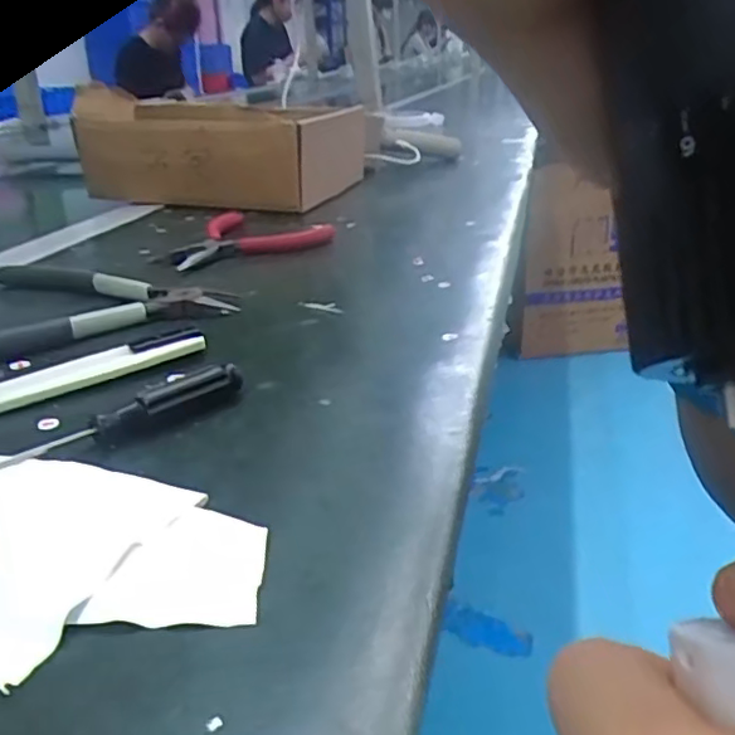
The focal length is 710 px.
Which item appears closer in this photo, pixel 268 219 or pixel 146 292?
pixel 146 292

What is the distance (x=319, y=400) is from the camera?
10.85 inches

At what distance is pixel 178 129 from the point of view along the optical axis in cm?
57.1

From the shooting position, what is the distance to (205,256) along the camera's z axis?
454 millimetres

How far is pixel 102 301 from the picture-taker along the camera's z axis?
38.8 cm

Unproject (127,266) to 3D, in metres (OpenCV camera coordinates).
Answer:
(-0.152, -0.064, 0.451)

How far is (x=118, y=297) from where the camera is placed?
1.269 ft

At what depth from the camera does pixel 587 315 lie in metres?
1.938

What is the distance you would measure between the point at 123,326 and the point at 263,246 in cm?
14.4

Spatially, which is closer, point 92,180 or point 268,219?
point 268,219

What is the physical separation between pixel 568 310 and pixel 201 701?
1.902m

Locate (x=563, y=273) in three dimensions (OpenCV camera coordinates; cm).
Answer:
(53.0, -25.4, 192.9)

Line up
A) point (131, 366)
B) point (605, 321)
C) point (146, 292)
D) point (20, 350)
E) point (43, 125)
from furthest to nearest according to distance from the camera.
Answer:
point (605, 321) → point (43, 125) → point (146, 292) → point (20, 350) → point (131, 366)

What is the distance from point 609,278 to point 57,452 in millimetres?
1819

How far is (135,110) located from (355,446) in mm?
444

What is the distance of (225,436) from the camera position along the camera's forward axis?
0.835ft

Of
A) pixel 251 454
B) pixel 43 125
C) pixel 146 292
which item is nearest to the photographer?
pixel 251 454

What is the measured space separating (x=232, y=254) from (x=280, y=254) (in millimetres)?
31

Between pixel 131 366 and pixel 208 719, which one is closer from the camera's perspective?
pixel 208 719

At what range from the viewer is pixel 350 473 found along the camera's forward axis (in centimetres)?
23.5

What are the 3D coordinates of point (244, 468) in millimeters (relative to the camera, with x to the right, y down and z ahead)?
(-40, 33, 233)

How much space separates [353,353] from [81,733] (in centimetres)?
20.4

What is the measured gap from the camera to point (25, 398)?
0.272m
